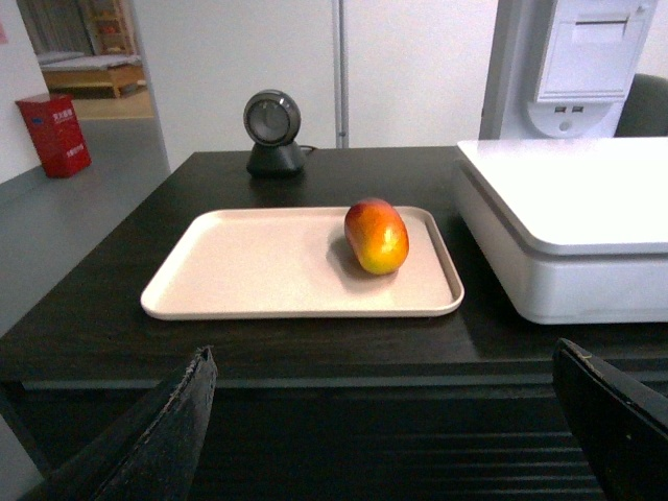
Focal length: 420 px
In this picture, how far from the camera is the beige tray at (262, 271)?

44.8 cm

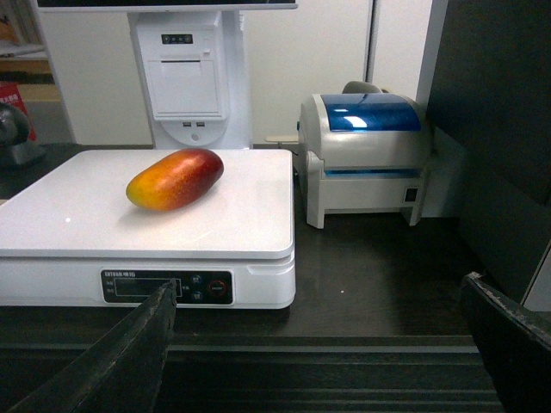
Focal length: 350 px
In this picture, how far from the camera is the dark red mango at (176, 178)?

37.7 cm

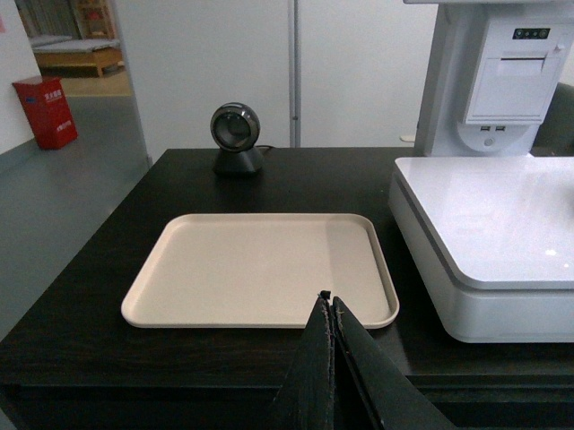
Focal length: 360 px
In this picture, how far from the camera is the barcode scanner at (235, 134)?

68.1 cm

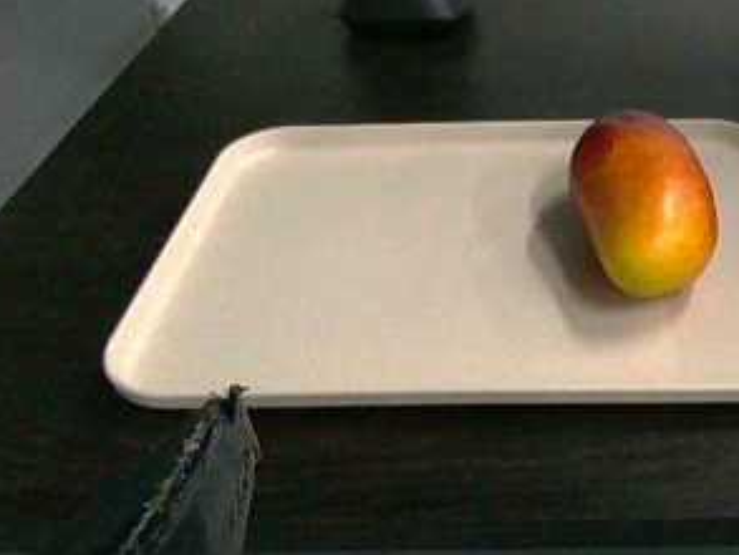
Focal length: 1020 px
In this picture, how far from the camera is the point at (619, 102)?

60.3 cm

